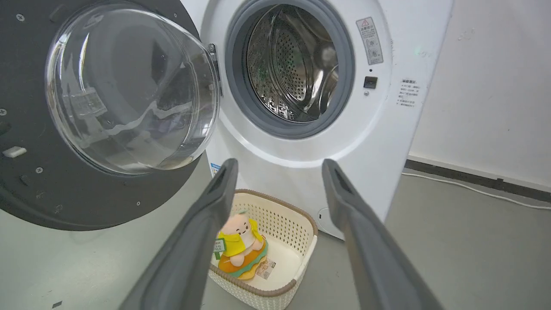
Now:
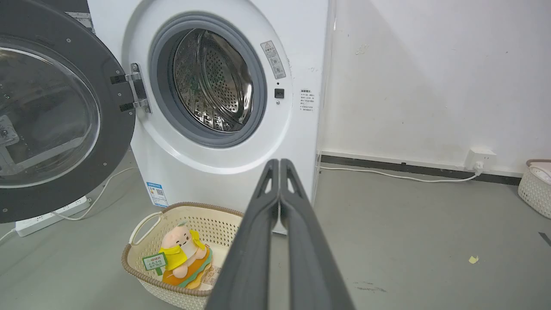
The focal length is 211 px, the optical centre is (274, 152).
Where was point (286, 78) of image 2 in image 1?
[382, 64]
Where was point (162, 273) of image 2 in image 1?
[219, 257]
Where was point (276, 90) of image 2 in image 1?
[367, 78]
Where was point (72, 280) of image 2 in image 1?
[140, 245]
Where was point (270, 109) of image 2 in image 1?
[355, 100]
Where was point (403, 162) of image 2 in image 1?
[500, 179]
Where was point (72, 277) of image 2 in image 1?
[141, 243]
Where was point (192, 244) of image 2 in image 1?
[251, 234]
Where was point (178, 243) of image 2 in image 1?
[238, 231]
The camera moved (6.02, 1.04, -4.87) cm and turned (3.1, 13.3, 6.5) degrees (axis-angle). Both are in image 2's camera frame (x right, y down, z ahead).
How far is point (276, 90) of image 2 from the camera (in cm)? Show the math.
Match in image 1: (367, 78)
Lens distortion: small
Corrected for the turn = (367, 78) rotated by (-3.1, -13.3, -6.5) degrees = (305, 88)
Disparity in x = 305 - 276 = 29 px
Pixels from centre = 305 - 274 = 31 px
Depth = (focal length × move right - pixels from centre × move ahead) / disparity = (211 × 6.02 - 31 × (-4.87)) / 29 = (1270.22 - (-150.97)) / 29 = 1421.19 / 29 = 49.0 cm
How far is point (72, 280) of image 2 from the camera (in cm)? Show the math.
Match in image 1: (140, 245)
Lens distortion: too large to triangulate
Estimated depth ≈ 58.4 cm
